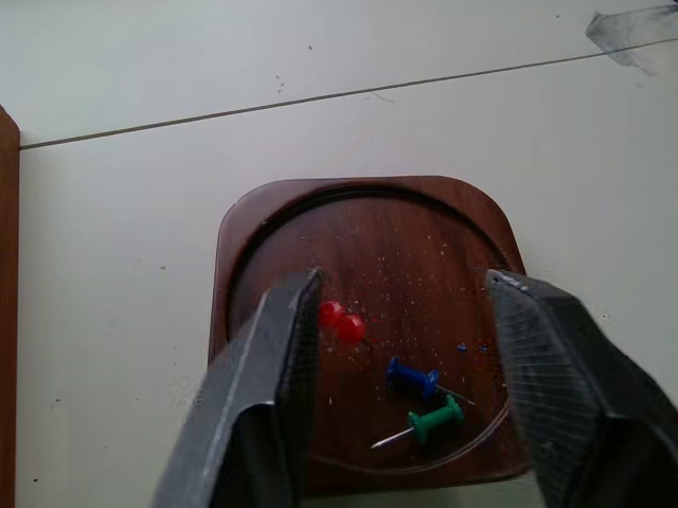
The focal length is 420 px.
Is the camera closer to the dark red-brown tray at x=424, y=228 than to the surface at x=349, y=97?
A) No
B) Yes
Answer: B)
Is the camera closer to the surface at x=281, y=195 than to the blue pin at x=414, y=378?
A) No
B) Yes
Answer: A)
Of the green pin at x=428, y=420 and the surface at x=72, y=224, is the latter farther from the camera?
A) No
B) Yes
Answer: B)
